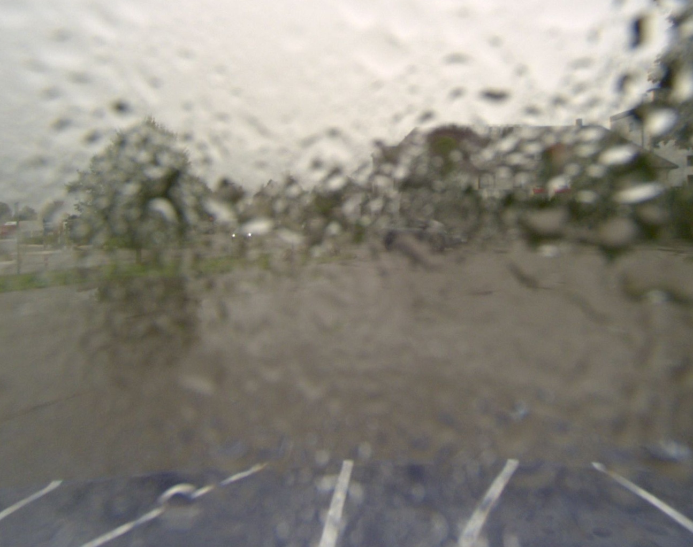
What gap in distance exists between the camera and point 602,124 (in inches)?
2293

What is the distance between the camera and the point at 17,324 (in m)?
7.95

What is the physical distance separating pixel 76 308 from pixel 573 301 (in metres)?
9.20

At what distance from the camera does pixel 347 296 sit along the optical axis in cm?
988

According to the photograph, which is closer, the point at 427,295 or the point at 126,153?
the point at 427,295

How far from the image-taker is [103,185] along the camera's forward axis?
1652 centimetres

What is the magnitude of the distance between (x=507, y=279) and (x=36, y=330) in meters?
9.58

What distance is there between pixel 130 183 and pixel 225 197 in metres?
58.1

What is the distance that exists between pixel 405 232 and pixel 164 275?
1250 cm

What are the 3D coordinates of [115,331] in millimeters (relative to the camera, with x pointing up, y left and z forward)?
(-821, 3405, 7353)

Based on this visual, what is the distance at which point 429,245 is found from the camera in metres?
22.5

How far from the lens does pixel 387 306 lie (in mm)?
8804

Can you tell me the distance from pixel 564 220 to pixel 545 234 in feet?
4.96

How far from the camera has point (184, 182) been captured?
18.0m

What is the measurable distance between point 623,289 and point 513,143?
1983 inches

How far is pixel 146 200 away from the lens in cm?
1796

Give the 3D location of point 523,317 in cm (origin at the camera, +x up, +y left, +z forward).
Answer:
(-65, -271, 760)

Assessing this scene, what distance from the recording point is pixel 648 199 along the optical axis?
29.8 m

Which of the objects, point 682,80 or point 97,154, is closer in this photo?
point 682,80

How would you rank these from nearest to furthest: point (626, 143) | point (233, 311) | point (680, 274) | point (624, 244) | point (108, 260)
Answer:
1. point (233, 311)
2. point (680, 274)
3. point (108, 260)
4. point (624, 244)
5. point (626, 143)

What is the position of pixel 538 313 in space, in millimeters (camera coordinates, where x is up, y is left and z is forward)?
(-602, -3060, 7899)

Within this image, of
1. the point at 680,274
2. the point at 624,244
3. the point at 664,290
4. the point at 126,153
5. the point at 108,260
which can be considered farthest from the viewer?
the point at 624,244

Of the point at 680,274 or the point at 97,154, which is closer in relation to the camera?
the point at 680,274
